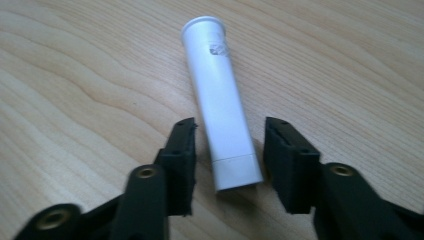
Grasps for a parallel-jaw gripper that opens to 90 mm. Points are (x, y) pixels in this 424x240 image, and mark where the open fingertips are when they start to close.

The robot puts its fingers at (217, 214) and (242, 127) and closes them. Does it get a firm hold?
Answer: No

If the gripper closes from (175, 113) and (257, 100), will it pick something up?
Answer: Yes

